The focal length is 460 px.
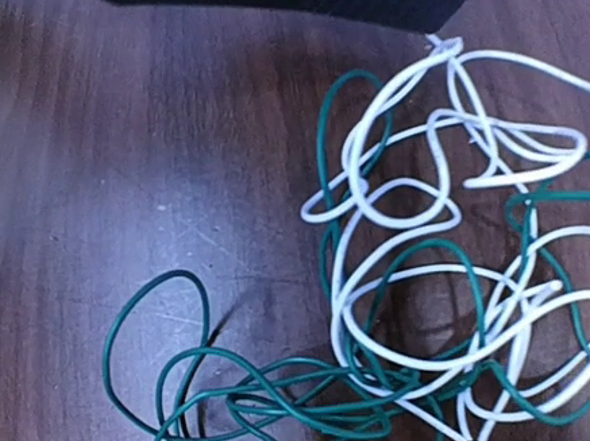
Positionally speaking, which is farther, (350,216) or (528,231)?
(350,216)

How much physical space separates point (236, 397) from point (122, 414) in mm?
45

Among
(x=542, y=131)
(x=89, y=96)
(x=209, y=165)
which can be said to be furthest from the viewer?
(x=89, y=96)

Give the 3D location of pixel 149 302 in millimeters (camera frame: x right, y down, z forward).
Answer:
(-49, 27, 148)

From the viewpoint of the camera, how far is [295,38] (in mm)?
160

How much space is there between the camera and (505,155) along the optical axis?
13.3cm

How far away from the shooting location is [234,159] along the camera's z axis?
0.501 ft

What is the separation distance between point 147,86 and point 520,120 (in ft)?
0.450

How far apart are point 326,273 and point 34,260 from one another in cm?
11.7

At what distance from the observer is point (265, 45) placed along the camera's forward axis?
0.531 feet

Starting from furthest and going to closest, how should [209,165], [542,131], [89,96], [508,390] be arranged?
1. [89,96]
2. [209,165]
3. [542,131]
4. [508,390]

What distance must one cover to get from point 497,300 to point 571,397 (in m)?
0.040

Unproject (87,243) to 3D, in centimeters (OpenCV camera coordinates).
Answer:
(-7.7, 0.8, 15.9)

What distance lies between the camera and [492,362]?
0.115 meters

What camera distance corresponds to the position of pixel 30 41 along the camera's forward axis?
0.197 metres

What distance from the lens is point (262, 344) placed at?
0.136 m

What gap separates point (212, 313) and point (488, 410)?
8.9 centimetres

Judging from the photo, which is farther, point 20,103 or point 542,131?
point 20,103

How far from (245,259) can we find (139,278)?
39 mm

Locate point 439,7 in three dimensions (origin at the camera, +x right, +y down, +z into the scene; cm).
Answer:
(3.4, -5.1, 9.8)

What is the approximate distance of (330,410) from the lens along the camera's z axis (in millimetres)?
121

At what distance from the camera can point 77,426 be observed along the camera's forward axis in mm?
143

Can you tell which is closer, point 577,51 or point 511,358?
point 511,358
